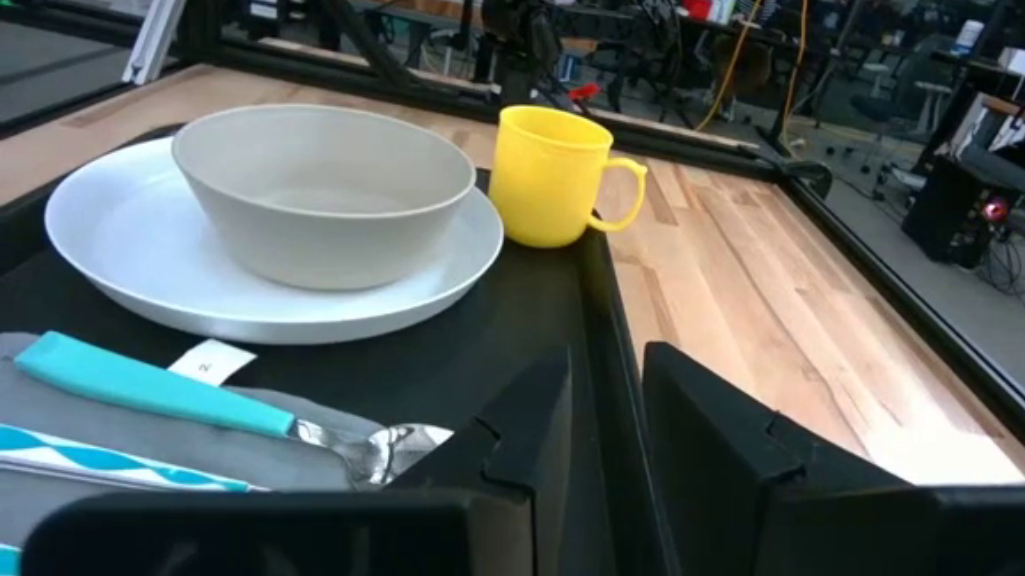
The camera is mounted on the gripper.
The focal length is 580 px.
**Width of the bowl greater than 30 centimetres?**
No.

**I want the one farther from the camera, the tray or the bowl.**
The bowl.

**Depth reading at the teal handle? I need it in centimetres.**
23.8 centimetres.

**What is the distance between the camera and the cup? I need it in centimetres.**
41.8 centimetres.

